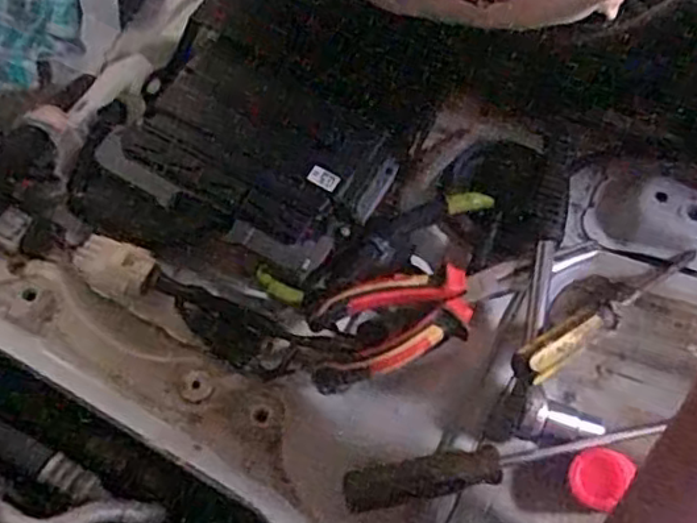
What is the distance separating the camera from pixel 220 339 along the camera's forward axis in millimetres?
507

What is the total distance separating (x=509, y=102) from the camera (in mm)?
581

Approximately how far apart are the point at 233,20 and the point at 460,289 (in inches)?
11.01

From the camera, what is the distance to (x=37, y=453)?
1.661ft

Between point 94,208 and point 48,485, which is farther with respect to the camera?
point 94,208

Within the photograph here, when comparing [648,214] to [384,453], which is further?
[648,214]

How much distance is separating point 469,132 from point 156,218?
0.239 meters

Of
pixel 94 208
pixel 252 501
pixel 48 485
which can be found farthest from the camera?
pixel 94 208

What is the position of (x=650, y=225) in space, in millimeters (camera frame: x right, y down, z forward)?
(217, -26, 554)

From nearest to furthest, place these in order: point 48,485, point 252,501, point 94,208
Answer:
point 252,501, point 48,485, point 94,208

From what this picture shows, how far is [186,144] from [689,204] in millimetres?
365

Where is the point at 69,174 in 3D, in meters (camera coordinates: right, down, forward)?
(-0.199, -0.062, 0.558)

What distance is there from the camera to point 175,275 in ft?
1.780

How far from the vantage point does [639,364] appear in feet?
1.634

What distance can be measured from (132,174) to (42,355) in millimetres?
147

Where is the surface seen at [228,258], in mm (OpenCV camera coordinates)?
(-84, -2, 545)

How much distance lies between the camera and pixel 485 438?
46.3 cm

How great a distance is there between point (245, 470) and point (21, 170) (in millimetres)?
267

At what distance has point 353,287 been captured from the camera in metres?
0.504

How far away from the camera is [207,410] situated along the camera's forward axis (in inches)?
18.91

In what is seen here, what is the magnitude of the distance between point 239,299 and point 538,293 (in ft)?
0.655

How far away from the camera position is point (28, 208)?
0.544 meters

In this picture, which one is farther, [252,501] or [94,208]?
[94,208]
